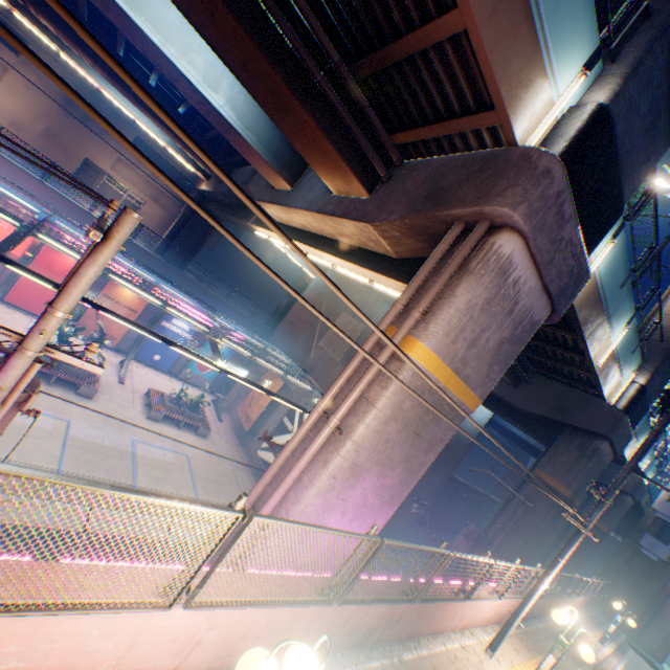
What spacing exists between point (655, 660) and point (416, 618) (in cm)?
2961

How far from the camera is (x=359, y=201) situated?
30.9ft

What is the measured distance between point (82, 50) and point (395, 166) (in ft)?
62.2

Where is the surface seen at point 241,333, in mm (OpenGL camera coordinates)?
(-5629, 94, -20125)

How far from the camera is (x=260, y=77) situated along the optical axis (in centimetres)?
764

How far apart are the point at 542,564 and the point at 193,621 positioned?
99.2 ft

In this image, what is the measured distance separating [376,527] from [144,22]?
46.3ft

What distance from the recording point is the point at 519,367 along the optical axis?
1725 centimetres

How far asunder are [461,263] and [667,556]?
107 ft

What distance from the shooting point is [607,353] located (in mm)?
12742

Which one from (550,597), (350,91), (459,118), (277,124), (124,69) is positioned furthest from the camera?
(550,597)

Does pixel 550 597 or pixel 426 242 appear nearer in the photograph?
pixel 426 242

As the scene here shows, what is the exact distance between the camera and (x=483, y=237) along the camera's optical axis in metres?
6.66

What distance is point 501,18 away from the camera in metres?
5.33

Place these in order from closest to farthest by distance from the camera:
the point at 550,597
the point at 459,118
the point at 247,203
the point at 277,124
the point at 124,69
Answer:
1. the point at 124,69
2. the point at 247,203
3. the point at 459,118
4. the point at 277,124
5. the point at 550,597

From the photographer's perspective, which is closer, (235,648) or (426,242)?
(235,648)

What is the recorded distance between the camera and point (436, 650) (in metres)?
7.46

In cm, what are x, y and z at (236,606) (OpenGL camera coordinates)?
(-111, -304, -375)

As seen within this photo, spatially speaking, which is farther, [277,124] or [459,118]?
[277,124]

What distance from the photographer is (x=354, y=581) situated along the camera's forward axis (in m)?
4.92

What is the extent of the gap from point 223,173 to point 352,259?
960 cm

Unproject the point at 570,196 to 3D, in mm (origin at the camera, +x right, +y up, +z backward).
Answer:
(4637, 2737, -6609)

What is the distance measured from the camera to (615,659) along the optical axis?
56.0ft
